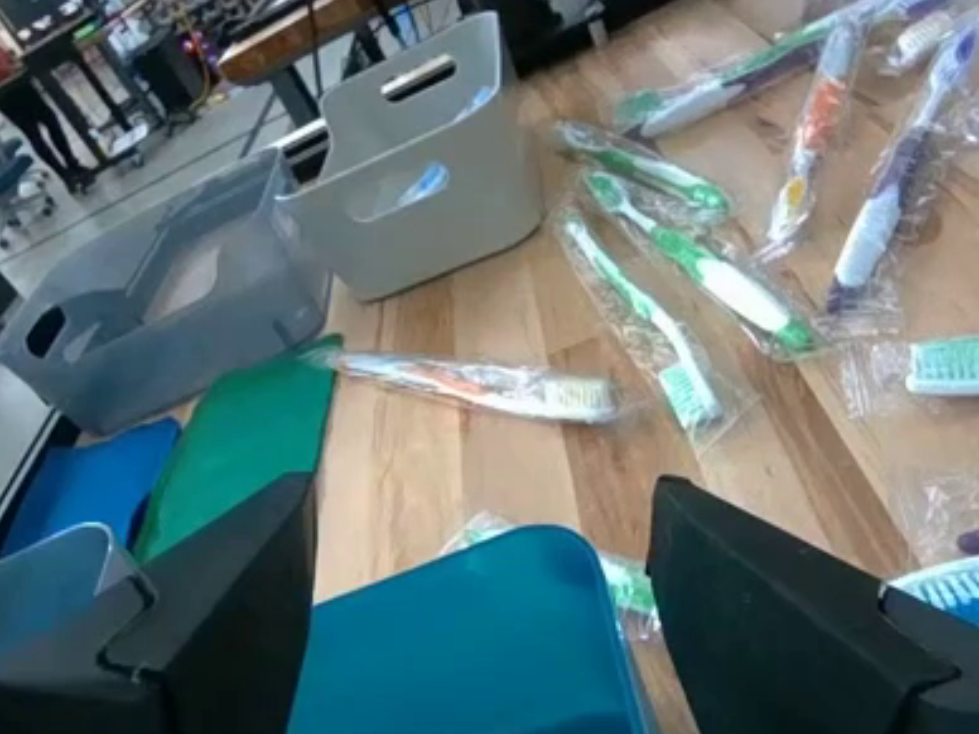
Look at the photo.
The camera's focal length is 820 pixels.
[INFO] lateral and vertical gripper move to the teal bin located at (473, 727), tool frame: right by 0.5 cm; down by 11.7 cm
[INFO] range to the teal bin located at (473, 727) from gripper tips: 14.7 cm
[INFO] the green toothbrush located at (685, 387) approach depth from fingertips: 19.3 cm
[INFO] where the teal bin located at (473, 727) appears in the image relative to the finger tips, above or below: below
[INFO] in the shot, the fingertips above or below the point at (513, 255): below
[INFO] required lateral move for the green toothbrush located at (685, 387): right
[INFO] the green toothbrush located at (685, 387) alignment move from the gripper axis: right by 8.9 cm; down by 5.0 cm
